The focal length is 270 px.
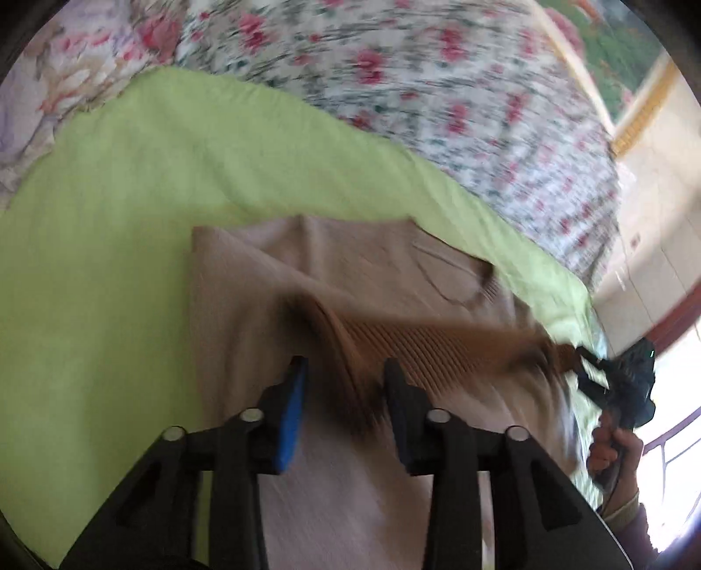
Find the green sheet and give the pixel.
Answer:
(109, 227)

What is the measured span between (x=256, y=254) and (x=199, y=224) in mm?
54

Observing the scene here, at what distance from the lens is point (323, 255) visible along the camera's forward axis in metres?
0.200

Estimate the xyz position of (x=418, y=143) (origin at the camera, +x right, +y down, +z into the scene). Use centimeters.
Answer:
(10.0, -20.8, 32.5)

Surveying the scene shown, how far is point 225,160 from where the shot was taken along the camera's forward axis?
18.8 centimetres

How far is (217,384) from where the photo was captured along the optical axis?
118 mm

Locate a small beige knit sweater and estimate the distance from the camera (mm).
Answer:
[333, 272], 198 mm

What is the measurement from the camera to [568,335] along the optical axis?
45.6cm

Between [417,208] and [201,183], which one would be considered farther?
[417,208]

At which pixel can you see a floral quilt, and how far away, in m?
[437, 101], 0.271 m

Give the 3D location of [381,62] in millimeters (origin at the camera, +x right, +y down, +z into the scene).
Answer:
(41, -265, 223)

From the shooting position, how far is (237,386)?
12.0 cm

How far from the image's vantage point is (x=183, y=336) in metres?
0.127

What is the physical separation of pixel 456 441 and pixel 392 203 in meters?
0.257

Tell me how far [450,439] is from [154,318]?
5.90 inches

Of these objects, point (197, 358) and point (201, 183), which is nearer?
point (197, 358)

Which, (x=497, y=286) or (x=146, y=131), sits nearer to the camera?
(x=146, y=131)

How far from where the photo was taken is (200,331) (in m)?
0.124

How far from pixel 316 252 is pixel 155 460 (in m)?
0.167

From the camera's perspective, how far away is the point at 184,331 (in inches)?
5.06
